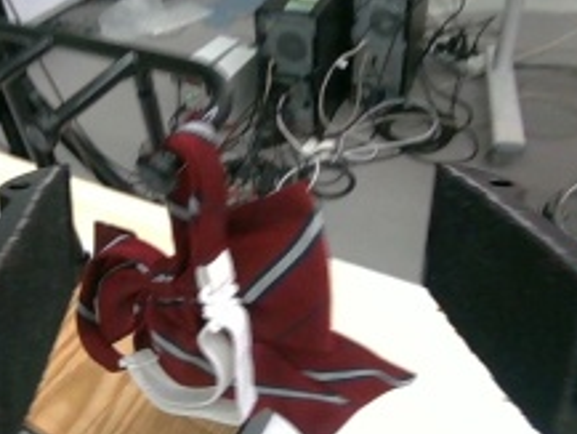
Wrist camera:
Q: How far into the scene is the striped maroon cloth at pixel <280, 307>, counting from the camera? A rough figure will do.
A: 198 millimeters.
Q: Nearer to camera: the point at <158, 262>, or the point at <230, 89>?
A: The point at <230, 89>.
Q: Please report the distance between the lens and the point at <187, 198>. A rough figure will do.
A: 171 millimeters.
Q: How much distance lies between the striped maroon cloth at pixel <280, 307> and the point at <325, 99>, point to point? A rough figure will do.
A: 1463 millimeters.
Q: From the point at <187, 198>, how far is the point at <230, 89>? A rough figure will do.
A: 40 millimeters.
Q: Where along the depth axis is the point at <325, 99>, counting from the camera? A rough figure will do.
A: 1615 millimeters.
